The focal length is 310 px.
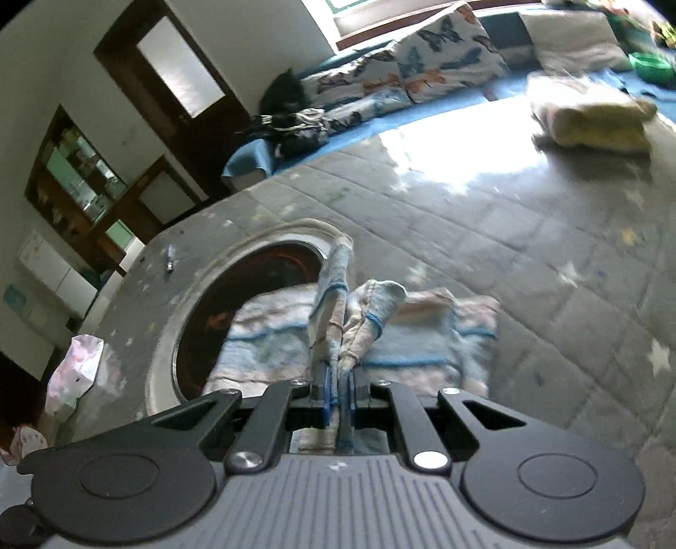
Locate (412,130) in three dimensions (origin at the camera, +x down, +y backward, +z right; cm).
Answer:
(-26.3, -44.6, 11.8)

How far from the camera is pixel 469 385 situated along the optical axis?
0.570ft

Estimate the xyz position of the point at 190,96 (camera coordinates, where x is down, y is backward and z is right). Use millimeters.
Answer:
(-1677, -2068, -1248)

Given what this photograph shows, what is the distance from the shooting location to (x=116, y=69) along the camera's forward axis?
1580mm

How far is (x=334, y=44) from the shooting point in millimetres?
1562

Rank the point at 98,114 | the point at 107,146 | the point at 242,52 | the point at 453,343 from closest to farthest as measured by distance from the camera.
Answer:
1. the point at 453,343
2. the point at 242,52
3. the point at 98,114
4. the point at 107,146

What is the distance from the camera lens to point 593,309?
16.5 cm

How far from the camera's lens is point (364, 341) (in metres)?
0.15

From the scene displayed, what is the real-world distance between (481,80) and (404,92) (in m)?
0.42

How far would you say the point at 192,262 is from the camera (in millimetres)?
527

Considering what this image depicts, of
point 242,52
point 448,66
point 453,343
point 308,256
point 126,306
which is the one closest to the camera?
point 453,343

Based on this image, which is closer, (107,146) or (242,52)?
(242,52)

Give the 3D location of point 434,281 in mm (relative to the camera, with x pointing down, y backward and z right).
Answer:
(-12, -250, 78)

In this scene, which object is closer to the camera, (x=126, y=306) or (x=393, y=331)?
(x=393, y=331)

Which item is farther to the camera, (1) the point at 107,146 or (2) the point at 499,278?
(1) the point at 107,146

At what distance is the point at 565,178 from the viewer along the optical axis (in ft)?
0.80

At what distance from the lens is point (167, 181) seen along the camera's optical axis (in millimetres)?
2402

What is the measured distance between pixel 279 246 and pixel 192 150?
2548 mm

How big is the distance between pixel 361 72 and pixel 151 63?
6.168ft

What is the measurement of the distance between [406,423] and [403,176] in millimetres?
356

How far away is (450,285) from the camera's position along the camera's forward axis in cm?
24.0

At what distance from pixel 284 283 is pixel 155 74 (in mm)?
2798

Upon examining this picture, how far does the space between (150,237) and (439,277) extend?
3349 mm
